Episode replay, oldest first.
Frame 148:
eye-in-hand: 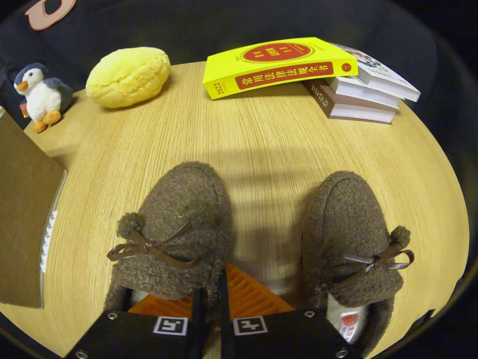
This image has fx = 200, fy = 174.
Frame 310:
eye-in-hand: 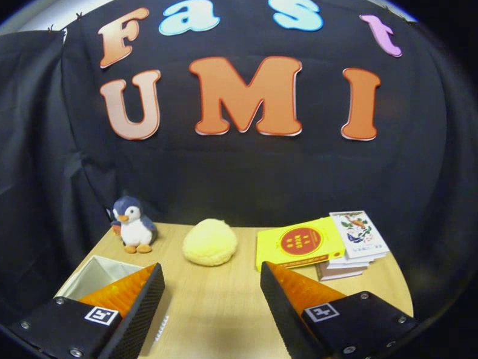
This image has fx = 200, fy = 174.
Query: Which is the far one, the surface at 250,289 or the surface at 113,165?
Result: The surface at 113,165.
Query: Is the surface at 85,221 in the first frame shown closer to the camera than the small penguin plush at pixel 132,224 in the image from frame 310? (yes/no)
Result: Yes.
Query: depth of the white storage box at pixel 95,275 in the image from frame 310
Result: Around 36cm.
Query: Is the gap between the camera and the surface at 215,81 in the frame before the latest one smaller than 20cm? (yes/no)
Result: No.
